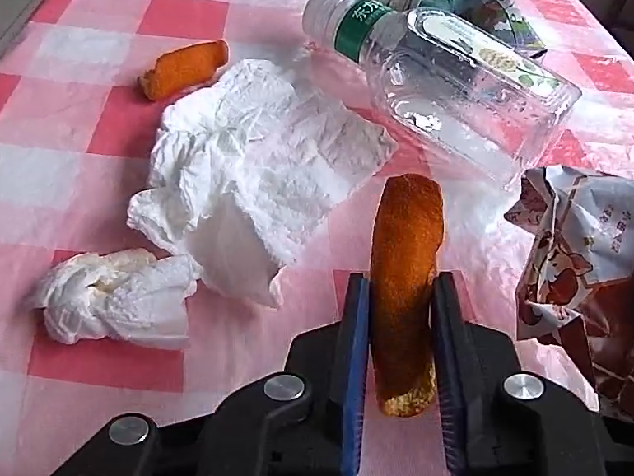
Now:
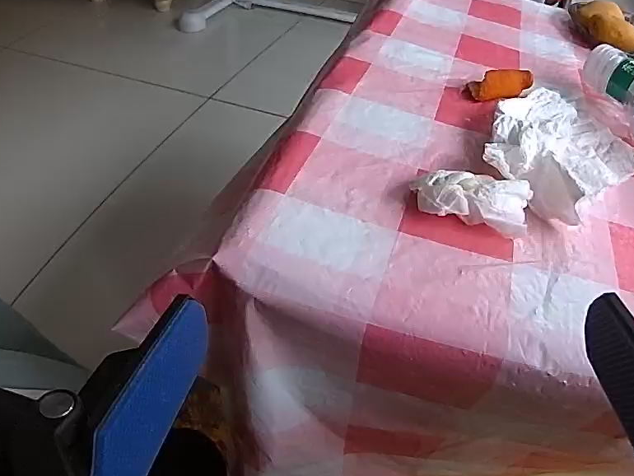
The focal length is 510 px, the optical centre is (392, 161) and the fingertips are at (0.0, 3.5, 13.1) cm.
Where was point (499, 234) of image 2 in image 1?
[157, 350]
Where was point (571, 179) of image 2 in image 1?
[257, 231]
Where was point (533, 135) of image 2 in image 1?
[207, 161]
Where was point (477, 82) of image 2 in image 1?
[149, 73]
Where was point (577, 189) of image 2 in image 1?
[266, 247]
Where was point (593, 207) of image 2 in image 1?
[308, 254]
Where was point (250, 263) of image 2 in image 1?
out of view
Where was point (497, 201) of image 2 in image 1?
[139, 309]
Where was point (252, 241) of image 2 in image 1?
out of view
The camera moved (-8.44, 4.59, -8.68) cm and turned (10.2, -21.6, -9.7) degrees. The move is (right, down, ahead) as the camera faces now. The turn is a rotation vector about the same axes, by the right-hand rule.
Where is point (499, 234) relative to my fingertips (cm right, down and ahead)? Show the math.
Match in image 1: (157, 350)
Lens distortion: too large to triangulate
Estimated depth ≈ 24.8 cm
Right of the camera = (x - centre x) * depth / focal length = (499 - 392) * 24.8 / 510 = 5.2 cm
Down from the camera = (y - centre y) * depth / focal length = (234 - 161) * 24.8 / 510 = 3.5 cm
From the fingertips = (right, down, depth) - fingertips = (5.2, 3.5, 24.8) - (0.0, 3.5, 13.1) = (5.2, 0.0, 11.7) cm
If I closed now, would that point be between the fingertips? no
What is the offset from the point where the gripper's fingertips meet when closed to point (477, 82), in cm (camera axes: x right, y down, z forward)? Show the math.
Match in image 1: (149, 73)
Lens distortion: too large to triangulate
Estimated depth ≈ 36.6 cm
Right of the camera ≈ 6.2 cm
Down from the camera ≈ -5.8 cm
From the fingertips = (right, down, depth) - fingertips = (6.2, -5.8, 36.6) - (0.0, 3.5, 13.1) = (6.2, -9.3, 23.5) cm
If I closed now, would that point be between the fingertips? no
